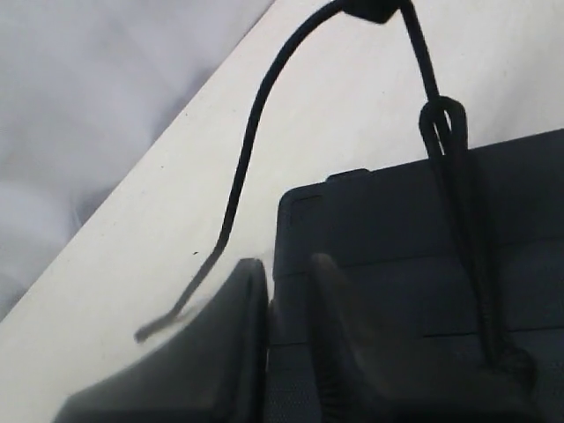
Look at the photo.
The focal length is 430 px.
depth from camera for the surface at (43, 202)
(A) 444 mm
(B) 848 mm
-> (A) 444 mm
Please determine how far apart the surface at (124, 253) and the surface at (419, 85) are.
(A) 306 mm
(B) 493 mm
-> (A) 306 mm
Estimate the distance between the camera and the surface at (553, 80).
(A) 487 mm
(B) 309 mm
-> (B) 309 mm
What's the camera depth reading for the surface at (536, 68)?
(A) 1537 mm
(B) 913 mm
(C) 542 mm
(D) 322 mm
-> (D) 322 mm
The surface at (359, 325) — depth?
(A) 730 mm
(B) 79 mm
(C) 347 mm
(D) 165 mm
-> (B) 79 mm
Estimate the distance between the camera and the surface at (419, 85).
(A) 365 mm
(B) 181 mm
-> (A) 365 mm
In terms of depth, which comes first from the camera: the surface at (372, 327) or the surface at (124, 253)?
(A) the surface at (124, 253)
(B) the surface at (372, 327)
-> (B) the surface at (372, 327)
